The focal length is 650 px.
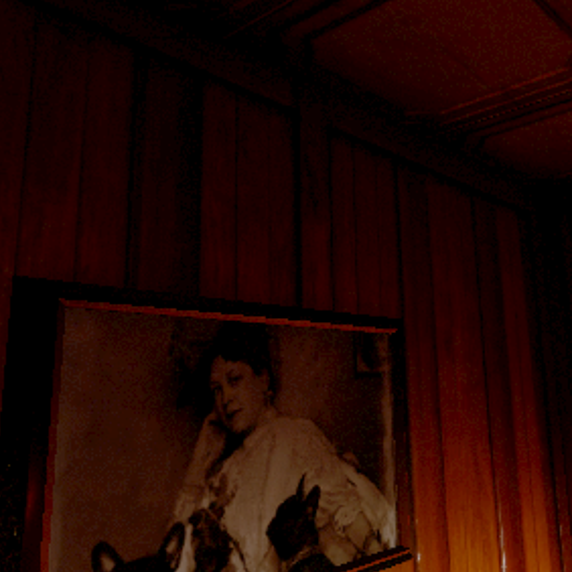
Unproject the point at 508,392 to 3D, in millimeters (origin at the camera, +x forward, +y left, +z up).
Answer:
(2254, -805, -381)

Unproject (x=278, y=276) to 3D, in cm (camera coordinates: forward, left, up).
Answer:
(157, 1, 2)

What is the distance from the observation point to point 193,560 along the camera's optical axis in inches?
51.5

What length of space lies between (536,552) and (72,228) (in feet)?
6.29

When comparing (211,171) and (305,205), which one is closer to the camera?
(211,171)

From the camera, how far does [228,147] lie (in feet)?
4.98

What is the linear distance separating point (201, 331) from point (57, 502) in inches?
15.7

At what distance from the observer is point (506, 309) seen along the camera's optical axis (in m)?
2.33

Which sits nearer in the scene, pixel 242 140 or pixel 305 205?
pixel 242 140

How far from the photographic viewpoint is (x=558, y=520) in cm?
238

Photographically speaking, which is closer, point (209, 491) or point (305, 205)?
point (209, 491)

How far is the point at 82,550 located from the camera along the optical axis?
46.1 inches

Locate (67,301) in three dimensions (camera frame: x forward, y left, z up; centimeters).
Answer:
(119, 36, -2)

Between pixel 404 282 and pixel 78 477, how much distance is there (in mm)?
1067

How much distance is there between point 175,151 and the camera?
142cm

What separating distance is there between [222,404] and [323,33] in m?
0.88

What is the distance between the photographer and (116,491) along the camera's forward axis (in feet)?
4.01

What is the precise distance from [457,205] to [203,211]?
3.55 feet

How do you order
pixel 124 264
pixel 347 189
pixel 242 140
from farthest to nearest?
pixel 347 189, pixel 242 140, pixel 124 264

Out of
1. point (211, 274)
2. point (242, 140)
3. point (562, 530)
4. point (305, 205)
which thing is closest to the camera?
point (211, 274)

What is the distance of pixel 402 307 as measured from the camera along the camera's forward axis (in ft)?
6.21

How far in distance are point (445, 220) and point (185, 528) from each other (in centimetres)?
129

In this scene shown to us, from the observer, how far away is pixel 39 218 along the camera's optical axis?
1.21m
